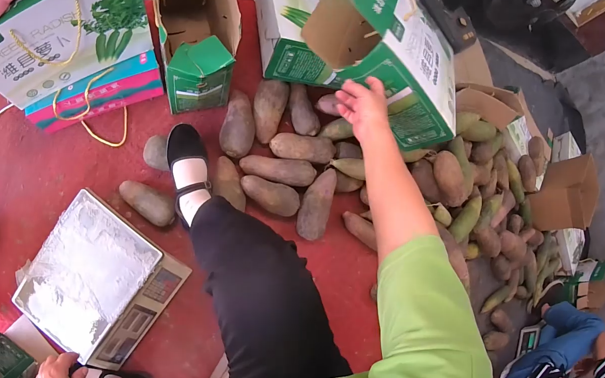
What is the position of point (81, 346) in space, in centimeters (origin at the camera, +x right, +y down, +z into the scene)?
(-45.5, 34.7, 46.8)

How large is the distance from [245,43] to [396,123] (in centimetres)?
47.7

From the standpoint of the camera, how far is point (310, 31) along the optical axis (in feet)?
1.775

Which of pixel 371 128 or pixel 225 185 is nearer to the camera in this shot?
pixel 371 128

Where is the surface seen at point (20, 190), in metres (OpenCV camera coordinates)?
(-0.697, 0.002, 0.531)

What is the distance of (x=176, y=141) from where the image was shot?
596 millimetres

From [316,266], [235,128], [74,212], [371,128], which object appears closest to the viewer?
[371,128]

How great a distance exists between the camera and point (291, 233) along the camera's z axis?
765 mm

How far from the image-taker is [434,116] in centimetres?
55.7

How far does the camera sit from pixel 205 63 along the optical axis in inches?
19.25

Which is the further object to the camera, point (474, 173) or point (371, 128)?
point (474, 173)

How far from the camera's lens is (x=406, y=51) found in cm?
50.3

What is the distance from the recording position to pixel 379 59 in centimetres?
48.9

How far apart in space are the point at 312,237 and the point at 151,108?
0.512m

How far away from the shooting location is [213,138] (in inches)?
28.62

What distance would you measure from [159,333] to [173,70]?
59.1 centimetres

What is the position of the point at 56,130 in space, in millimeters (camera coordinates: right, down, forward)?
(-606, -154, 579)

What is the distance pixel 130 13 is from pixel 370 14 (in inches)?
16.90

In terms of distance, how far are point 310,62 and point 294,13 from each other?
12.6 cm

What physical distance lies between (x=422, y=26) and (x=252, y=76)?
1.508 ft

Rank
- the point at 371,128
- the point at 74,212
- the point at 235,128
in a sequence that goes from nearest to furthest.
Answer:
the point at 371,128 < the point at 74,212 < the point at 235,128

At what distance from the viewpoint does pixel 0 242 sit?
49.2 centimetres

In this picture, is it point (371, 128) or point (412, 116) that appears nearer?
point (371, 128)
